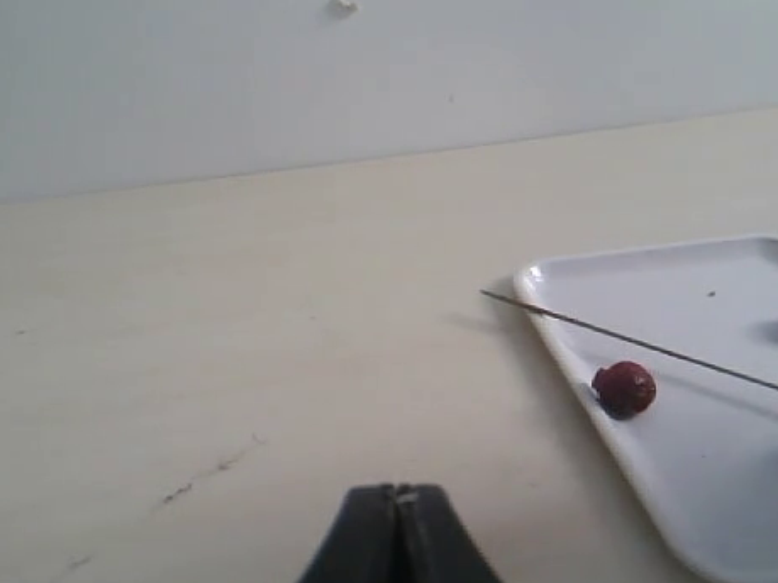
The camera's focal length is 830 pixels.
Input: Which half of a non-mirrored copy of this photo contains the part of the tray at [727, 533], right or left?
Output: Right.
Input: Would you need to add to the tray at [727, 533]'s x-coordinate to reach the centre's x?
Output: No.
